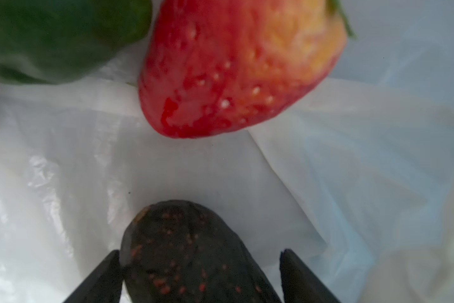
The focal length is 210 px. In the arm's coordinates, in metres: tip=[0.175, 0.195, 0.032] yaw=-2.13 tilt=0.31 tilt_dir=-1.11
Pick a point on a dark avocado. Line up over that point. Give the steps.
Dark avocado: at (193, 284)
Spot straight below the gripper: (199, 260)
Error right in the image ≈ -0.006 m
Error up in the image ≈ 0.009 m (as if seen from straight overhead; perspective puts the point's pixel below the landing spot)
Image right, in the arm's axes = (cos(yaw), sin(yaw)) = (cos(-2.13), sin(-2.13)) = (-0.531, -0.848)
Image up, in the arm's axes = (-sin(yaw), cos(yaw)) = (0.848, -0.531)
Move = error right · image right + error up · image up = -0.006 · (-0.531, -0.848) + 0.009 · (0.848, -0.531) = (0.011, 0.000) m
New position = tip + move = (0.175, 0.195) + (0.011, 0.000) = (0.186, 0.195) m
Length of the move = √(0.011² + 0.000²) = 0.011 m
Lined up before the move (within 0.02 m)? 0.011 < 0.02, so yes
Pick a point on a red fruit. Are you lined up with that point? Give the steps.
Red fruit: at (239, 46)
Spot straight below the gripper: (199, 260)
Error right in the image ≈ 0.006 m
Error up in the image ≈ 0.079 m
Image right, in the arm's axes = (cos(yaw), sin(yaw)) = (cos(-2.13), sin(-2.13)) = (-0.531, -0.848)
Image up, in the arm's axes = (-sin(yaw), cos(yaw)) = (0.848, -0.531)
Move = error right · image right + error up · image up = 0.006 · (-0.531, -0.848) + 0.079 · (0.848, -0.531) = (0.064, -0.047) m
New position = tip + move = (0.175, 0.195) + (0.064, -0.047) = (0.239, 0.148) m
Length of the move = √(0.064² + (-0.047)²) = 0.079 m
Lined up (within 0.02 m)? 0.079 ≥ 0.02, so no
